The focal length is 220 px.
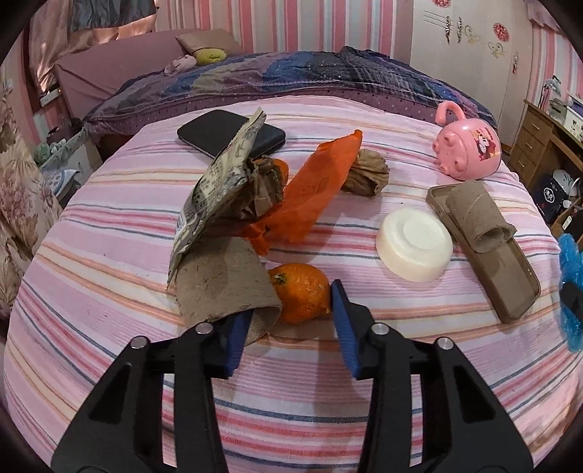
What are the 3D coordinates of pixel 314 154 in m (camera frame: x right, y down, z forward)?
(0.023, -0.078, 0.216)

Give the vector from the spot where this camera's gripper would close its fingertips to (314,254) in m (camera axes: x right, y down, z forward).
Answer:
(0.016, -0.019, 0.020)

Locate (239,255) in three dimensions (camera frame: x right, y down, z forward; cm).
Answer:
(-2.7, 1.2, 11.3)

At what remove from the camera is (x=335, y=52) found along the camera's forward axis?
1887mm

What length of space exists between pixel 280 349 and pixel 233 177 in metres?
0.091

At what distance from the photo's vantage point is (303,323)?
0.390ft

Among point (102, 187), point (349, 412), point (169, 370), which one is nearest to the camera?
point (169, 370)

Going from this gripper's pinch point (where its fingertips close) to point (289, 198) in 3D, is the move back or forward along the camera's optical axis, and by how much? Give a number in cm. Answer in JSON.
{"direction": "forward", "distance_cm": 3.6}

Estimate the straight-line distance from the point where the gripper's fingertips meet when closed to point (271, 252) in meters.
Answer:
0.033

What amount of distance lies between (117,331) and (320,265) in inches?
5.85

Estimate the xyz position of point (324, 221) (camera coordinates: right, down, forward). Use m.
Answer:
(0.026, -0.008, 0.171)

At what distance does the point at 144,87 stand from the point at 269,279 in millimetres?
1367

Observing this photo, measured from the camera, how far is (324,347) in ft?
0.358

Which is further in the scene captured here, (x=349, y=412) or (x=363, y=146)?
(x=363, y=146)

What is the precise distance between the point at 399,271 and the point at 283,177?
11.8 cm

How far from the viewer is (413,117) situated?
0.632 metres

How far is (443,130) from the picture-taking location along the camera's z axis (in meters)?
0.199

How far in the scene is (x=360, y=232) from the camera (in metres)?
0.163

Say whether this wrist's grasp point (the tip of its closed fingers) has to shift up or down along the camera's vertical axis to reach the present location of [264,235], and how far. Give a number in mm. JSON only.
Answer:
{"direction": "up", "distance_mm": 32}

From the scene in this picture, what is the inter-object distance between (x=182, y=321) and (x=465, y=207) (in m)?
0.220

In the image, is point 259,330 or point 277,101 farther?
point 277,101

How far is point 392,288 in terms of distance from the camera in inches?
5.14

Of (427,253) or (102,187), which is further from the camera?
(102,187)

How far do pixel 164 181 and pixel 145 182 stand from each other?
0.095 feet

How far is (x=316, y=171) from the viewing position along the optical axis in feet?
0.603

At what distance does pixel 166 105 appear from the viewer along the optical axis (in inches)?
28.16

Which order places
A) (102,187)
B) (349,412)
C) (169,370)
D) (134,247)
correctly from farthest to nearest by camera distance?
(102,187) → (134,247) → (349,412) → (169,370)
